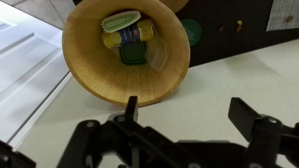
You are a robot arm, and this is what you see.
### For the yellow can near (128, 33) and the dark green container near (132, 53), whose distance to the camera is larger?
dark green container

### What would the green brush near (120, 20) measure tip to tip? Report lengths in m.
0.107

